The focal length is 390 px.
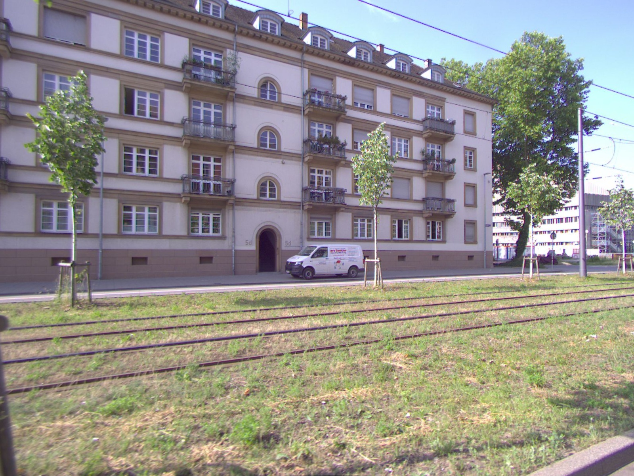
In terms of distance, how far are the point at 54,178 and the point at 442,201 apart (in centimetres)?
2849

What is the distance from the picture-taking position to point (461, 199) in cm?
3405

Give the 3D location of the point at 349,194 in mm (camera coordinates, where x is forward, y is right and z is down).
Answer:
(28725, 2418, -3053)

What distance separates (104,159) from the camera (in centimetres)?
2156

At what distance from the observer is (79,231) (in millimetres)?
20837

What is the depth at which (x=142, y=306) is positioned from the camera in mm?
10664

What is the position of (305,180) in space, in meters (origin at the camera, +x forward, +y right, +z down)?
(27.05, -0.74, -3.81)

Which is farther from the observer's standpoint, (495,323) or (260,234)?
(260,234)

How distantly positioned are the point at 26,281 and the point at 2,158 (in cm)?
585

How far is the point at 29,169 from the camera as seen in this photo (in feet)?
65.8

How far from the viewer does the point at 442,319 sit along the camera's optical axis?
842 centimetres

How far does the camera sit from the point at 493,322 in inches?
311

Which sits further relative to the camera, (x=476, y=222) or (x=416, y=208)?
(x=476, y=222)

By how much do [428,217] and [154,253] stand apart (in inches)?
838

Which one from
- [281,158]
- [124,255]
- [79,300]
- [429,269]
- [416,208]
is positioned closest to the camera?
[79,300]

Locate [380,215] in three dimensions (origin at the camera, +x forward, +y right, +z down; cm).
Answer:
(2997, 496, -162)

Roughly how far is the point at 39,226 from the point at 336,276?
15545 mm

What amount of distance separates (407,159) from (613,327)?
2559cm

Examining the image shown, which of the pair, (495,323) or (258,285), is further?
(258,285)

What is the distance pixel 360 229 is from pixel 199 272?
39.8ft

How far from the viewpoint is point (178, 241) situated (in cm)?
2314

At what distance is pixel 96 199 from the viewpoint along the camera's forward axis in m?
21.3

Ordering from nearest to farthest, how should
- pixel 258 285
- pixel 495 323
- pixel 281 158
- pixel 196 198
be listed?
pixel 495 323
pixel 258 285
pixel 196 198
pixel 281 158
